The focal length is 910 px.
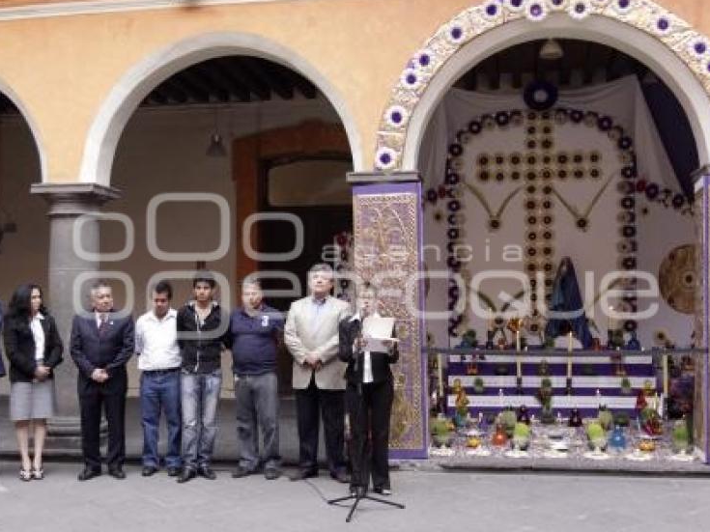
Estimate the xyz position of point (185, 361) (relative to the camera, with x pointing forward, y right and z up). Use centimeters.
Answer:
(626, -116, -66)

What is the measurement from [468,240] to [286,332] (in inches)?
151

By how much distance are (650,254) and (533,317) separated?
1345 mm

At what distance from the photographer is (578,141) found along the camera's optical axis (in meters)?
9.43

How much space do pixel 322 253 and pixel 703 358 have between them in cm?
497

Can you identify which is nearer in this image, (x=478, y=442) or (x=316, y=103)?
(x=478, y=442)

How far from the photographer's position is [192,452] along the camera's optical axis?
6229 mm

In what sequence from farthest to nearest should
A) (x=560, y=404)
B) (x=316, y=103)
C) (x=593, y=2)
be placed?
(x=316, y=103) > (x=560, y=404) > (x=593, y=2)

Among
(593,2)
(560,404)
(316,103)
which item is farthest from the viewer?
(316,103)

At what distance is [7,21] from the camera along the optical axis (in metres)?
7.15

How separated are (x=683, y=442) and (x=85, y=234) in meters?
4.79

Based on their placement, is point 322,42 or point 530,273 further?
point 530,273

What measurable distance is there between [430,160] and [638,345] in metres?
2.77

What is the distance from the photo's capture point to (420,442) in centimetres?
655

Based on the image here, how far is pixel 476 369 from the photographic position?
336 inches

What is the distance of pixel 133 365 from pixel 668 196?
6042 millimetres

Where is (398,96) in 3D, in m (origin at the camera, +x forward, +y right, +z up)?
(6.58, 0.31, 1.22)

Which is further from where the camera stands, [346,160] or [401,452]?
[346,160]

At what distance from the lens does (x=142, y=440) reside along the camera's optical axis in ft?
24.4

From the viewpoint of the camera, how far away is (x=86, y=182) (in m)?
7.00

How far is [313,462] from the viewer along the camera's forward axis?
624 centimetres

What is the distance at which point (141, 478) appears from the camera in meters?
6.27

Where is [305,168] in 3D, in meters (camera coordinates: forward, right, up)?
(10.56, -0.57, 1.13)
